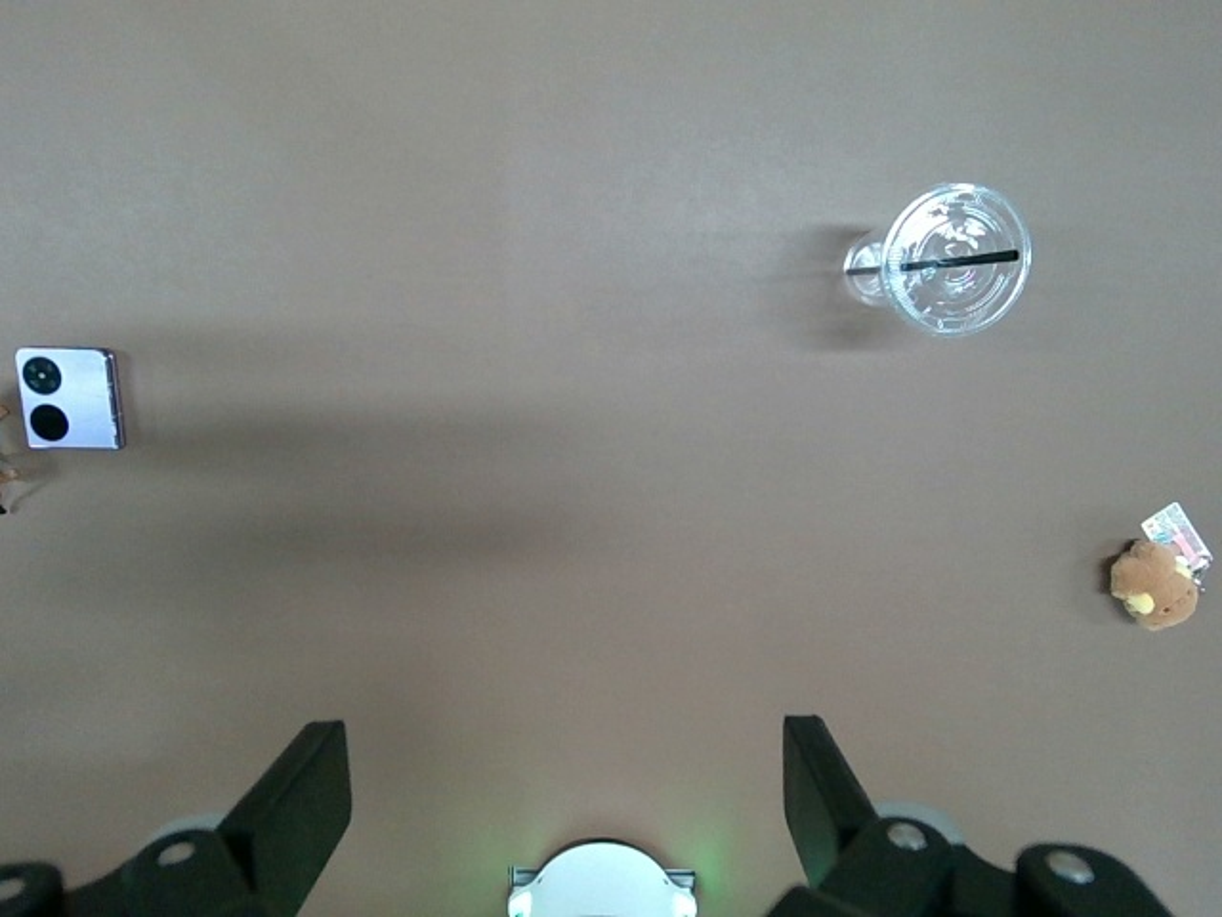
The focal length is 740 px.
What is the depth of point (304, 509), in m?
0.66
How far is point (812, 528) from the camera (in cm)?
66.2
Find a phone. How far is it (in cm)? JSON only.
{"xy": [69, 383], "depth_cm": 61.4}
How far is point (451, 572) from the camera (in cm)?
66.8
